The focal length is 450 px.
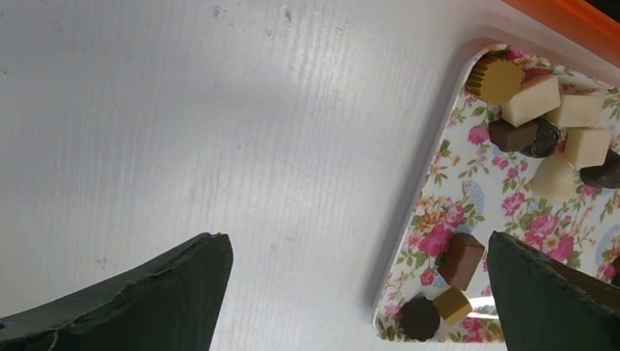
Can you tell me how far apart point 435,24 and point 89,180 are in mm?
202

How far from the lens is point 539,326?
9.9 centimetres

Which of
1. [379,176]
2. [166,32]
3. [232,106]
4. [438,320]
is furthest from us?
[438,320]

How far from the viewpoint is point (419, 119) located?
272 millimetres

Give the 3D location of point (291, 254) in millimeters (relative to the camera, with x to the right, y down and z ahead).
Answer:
(-11, 50, 285)

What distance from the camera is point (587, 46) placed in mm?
265

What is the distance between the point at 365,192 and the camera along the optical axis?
0.925ft

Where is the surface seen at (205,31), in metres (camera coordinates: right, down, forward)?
(-0.050, -0.070, 0.226)

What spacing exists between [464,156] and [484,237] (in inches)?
2.77

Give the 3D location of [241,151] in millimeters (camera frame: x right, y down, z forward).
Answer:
(-37, -13, 252)

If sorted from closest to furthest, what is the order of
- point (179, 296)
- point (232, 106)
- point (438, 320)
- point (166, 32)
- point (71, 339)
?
point (71, 339)
point (179, 296)
point (166, 32)
point (232, 106)
point (438, 320)

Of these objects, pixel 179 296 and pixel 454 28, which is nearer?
pixel 179 296

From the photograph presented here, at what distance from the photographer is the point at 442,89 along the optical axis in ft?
0.88

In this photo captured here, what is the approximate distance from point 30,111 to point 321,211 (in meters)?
0.16

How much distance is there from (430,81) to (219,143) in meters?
0.13

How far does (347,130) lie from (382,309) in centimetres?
13.8

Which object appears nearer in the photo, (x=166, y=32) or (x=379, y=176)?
(x=166, y=32)

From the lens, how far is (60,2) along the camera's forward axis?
20.8cm

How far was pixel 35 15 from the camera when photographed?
207mm

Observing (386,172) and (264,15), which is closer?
(264,15)

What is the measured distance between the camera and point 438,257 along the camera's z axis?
12.38 inches

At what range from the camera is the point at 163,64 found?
227 millimetres

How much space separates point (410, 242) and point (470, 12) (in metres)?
0.15
